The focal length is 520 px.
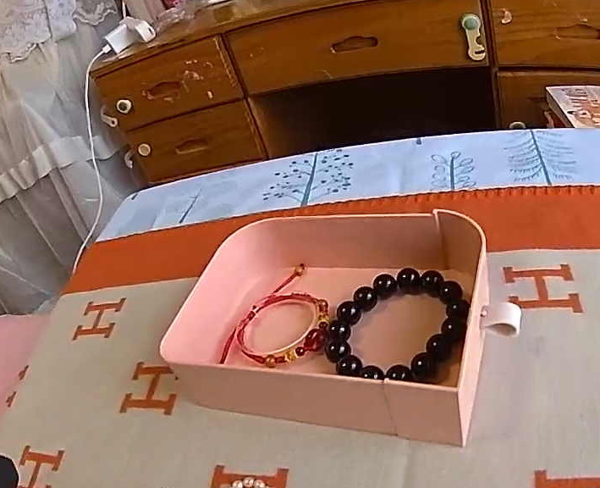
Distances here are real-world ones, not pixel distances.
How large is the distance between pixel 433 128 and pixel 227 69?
0.479 meters

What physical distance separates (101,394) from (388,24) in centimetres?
81.9

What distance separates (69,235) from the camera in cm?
131.5

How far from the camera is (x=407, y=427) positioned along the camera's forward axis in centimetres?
24.1

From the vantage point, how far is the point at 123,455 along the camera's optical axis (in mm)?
298

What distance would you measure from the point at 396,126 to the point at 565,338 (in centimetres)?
100.6

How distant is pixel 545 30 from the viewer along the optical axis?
0.815 m

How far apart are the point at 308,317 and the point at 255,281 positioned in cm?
5.7

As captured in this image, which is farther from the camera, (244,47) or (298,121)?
(298,121)

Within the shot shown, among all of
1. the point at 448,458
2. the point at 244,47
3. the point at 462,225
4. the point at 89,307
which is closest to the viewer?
the point at 448,458

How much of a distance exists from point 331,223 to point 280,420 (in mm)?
134

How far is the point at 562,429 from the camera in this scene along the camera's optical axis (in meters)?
0.226

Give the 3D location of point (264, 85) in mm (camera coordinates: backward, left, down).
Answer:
(-1051, 75, -337)

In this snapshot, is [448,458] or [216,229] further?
[216,229]

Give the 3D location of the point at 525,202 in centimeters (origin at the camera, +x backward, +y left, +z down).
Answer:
(-37.4, -17.1, -4.0)

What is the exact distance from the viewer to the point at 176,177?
1261mm

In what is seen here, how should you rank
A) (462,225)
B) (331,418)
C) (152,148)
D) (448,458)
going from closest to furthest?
(448,458) → (331,418) → (462,225) → (152,148)

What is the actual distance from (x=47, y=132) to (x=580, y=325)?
120.1cm

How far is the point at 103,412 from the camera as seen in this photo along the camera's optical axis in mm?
334

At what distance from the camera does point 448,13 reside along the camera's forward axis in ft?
2.807

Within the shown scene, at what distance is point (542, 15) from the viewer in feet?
2.614

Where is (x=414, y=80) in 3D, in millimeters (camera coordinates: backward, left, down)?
(-1057, -233, -361)

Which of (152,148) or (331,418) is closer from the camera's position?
(331,418)
